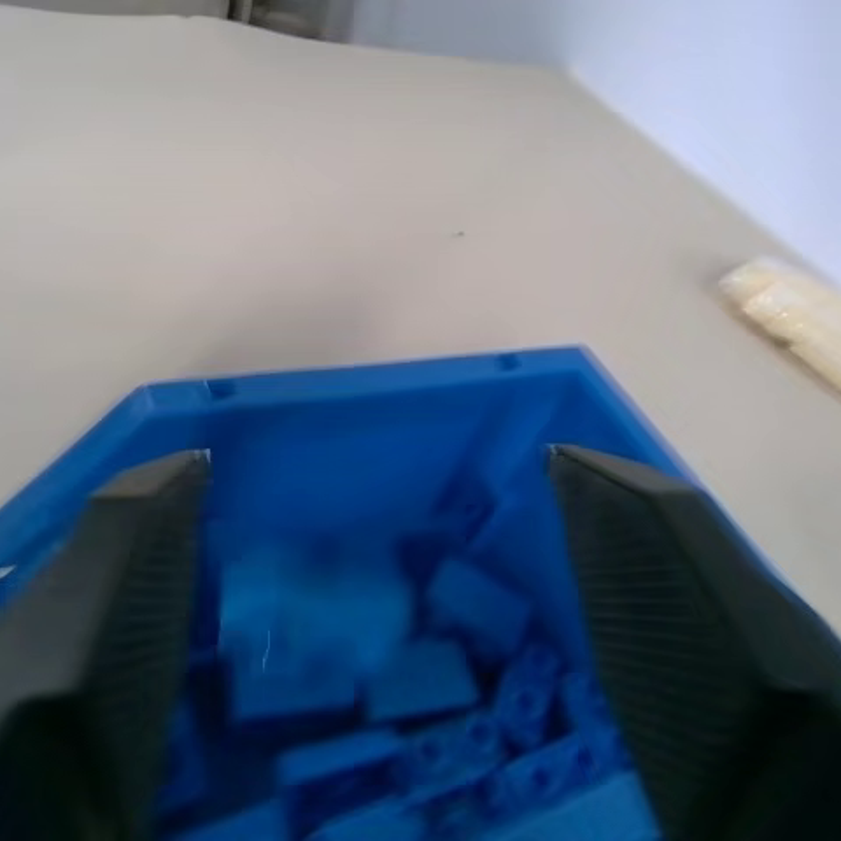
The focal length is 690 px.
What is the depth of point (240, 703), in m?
0.17
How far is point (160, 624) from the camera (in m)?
0.08
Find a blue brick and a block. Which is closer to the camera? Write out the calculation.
Blue brick: at (328, 778), depth ≈ 16.8 cm
Block: at (426, 678), depth ≈ 19.1 cm
Compare the depths: 16.8 < 19.1
Closer: blue brick
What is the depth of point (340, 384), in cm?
17.3
